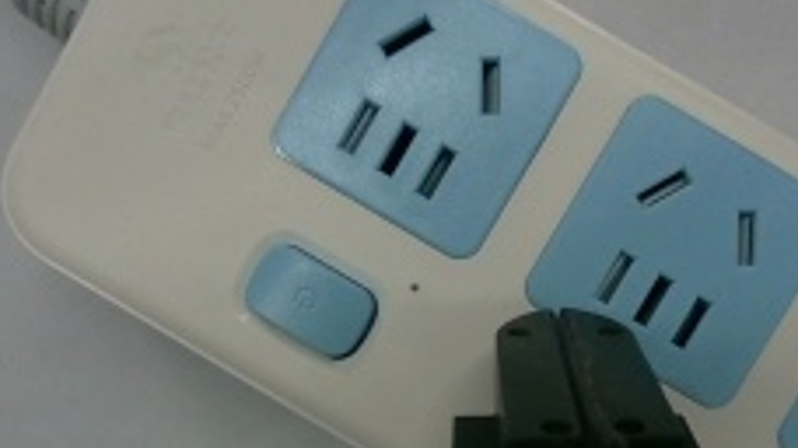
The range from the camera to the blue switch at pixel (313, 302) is 112mm.
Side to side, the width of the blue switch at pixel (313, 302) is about 11mm.
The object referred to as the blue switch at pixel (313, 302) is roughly 18mm long.
